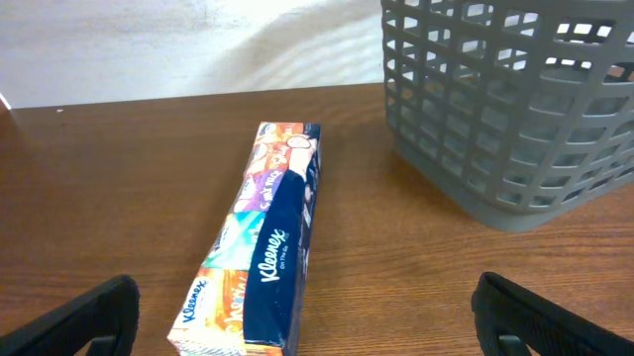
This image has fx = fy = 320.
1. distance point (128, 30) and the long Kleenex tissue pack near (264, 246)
0.504m
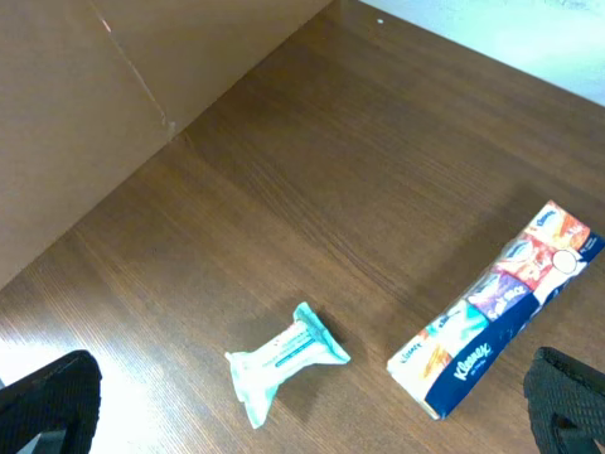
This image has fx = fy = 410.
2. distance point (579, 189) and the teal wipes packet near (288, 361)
0.429m
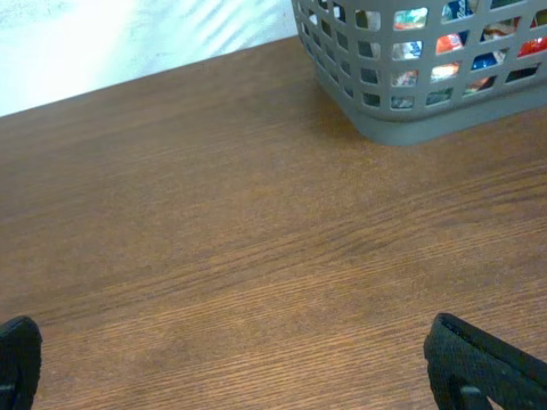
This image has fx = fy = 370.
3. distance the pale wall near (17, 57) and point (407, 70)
0.531m
